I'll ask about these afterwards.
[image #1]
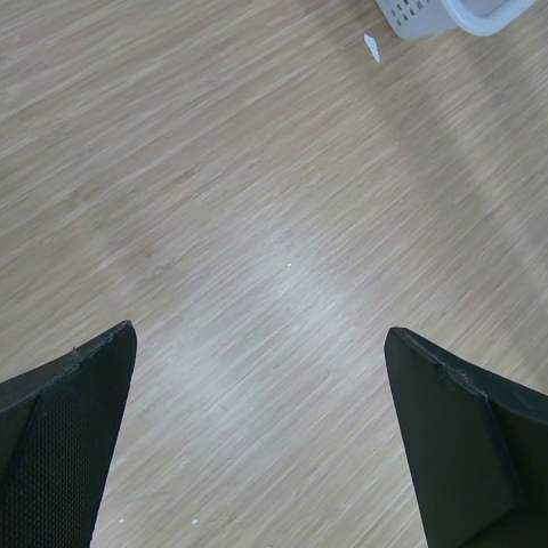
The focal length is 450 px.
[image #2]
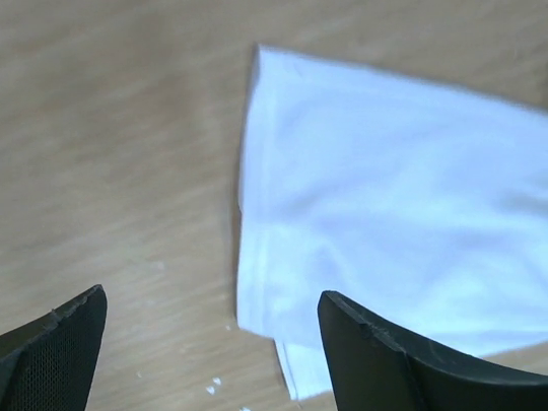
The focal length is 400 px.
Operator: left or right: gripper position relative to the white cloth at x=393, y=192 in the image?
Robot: left
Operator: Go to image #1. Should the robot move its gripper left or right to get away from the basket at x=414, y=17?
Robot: left
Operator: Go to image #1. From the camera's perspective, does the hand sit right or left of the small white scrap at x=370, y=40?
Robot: left
